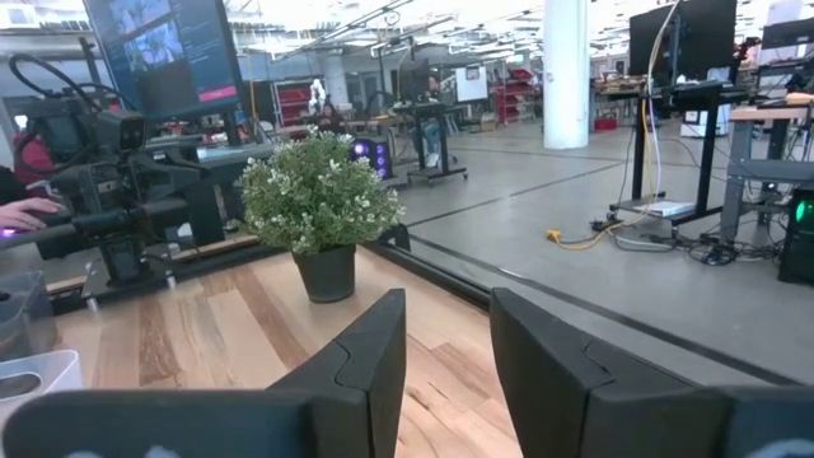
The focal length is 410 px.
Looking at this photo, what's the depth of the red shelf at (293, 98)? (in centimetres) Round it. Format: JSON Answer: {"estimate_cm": 485}
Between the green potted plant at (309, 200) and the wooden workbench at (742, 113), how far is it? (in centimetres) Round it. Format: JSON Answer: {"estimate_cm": 266}
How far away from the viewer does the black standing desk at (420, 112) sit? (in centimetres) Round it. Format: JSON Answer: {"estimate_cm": 493}
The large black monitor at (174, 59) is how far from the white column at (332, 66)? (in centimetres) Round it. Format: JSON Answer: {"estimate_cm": 436}
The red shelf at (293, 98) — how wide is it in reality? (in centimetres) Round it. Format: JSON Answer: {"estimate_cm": 35}
